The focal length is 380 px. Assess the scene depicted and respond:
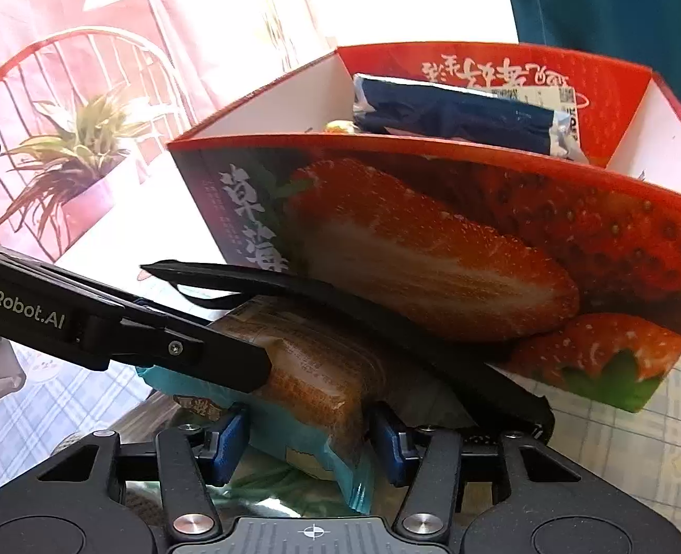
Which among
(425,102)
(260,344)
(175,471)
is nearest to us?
(175,471)

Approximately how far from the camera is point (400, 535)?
0.169ft

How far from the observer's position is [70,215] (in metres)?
0.48

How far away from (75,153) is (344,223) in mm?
506

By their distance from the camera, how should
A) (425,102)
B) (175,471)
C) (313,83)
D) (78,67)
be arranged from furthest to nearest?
(78,67) > (313,83) > (425,102) > (175,471)

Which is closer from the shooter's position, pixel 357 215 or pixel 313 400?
pixel 313 400

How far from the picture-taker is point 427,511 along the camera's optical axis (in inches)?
2.27

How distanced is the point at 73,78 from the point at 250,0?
41.3 centimetres

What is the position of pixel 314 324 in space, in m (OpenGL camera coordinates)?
(-0.010, -0.019, -0.157)

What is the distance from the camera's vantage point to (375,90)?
22.9cm

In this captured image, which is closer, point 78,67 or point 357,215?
point 357,215

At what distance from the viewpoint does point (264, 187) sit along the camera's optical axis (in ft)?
0.69

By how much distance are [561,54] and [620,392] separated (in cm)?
25.9

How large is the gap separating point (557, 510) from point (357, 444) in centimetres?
8.4

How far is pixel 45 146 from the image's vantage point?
42.0 cm

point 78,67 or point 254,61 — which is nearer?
point 78,67

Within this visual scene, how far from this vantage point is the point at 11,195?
1.292ft

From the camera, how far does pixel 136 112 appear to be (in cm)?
53.6

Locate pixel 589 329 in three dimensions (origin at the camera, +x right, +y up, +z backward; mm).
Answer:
(112, -20, -149)

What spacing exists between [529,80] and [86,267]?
52.1 centimetres

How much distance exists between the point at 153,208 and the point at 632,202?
51.3 centimetres

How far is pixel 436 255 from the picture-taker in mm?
176

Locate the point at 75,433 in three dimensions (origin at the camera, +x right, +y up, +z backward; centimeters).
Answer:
(-20.4, -11.6, -23.3)
